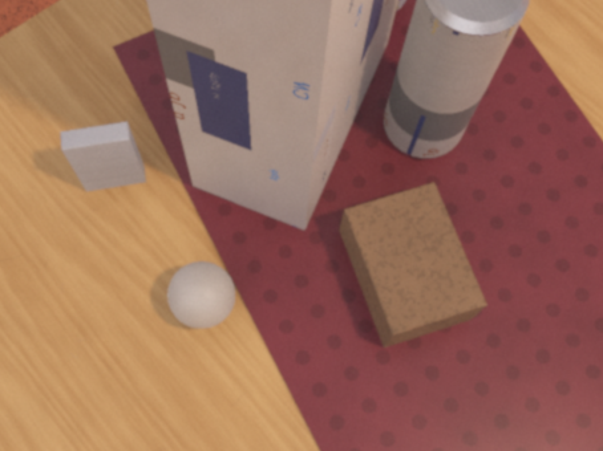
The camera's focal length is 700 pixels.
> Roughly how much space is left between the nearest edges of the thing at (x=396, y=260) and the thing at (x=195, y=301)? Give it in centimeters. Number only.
7.5
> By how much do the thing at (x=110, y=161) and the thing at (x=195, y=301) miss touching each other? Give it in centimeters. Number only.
7.2
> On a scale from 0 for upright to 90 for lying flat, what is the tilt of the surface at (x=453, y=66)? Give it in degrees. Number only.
0
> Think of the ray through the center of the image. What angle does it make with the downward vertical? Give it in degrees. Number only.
22
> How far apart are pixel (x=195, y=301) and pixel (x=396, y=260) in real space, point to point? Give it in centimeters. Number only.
11.7
